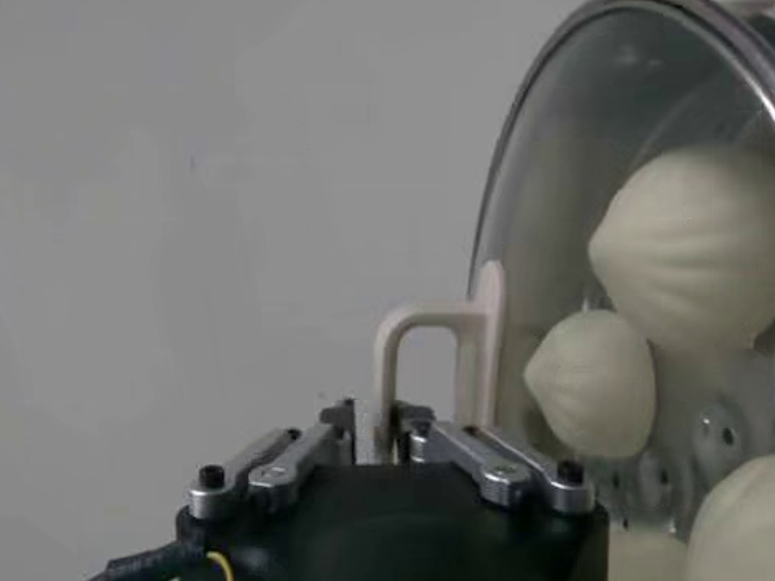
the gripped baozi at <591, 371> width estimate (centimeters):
6.0
